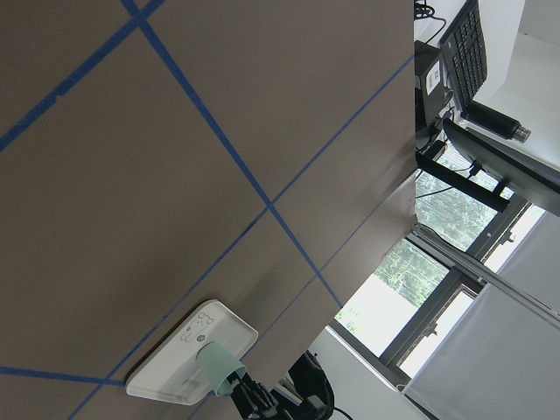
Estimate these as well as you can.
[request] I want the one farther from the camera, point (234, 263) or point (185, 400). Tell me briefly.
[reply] Of point (234, 263) and point (185, 400), the one farther from the camera is point (185, 400).
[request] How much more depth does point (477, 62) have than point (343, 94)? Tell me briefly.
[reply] The extra depth of point (477, 62) over point (343, 94) is 52.1cm.
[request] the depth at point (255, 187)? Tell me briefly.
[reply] Point (255, 187) has a depth from the camera of 65.0cm.
